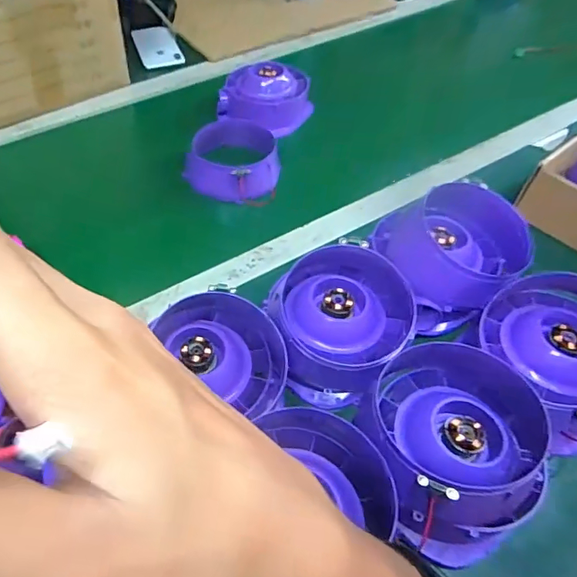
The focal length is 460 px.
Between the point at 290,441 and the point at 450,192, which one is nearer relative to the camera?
the point at 290,441

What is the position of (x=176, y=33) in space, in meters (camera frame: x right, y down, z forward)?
(-0.219, -0.478, 0.865)

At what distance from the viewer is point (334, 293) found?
0.449 metres

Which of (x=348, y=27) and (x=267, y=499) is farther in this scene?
(x=348, y=27)

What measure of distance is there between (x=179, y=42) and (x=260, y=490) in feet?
2.979

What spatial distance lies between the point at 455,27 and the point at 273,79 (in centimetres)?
74.8

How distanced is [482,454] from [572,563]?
0.372 feet

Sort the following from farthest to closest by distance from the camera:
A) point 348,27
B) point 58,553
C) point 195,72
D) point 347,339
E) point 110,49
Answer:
point 348,27 → point 195,72 → point 110,49 → point 347,339 → point 58,553

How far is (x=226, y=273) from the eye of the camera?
1.737 feet

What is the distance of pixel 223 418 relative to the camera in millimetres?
130

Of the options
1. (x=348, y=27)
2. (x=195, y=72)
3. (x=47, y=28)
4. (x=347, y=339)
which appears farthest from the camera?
(x=348, y=27)

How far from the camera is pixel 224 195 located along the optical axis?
0.620 meters

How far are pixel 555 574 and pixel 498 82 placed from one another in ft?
3.479

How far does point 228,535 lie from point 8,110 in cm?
77.6

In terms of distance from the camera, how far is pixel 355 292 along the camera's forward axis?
1.474ft

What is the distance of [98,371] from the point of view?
9.8cm

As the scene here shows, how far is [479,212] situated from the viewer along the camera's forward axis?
514 millimetres

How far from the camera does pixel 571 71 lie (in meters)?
1.069

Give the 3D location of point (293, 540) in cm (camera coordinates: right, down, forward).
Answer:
(0.0, 7.1, 12.8)

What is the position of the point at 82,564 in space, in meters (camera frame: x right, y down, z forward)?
(-0.039, 0.052, 0.080)

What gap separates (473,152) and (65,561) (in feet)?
2.481

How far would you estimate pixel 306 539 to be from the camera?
13.2cm

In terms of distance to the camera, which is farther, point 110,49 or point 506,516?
point 110,49
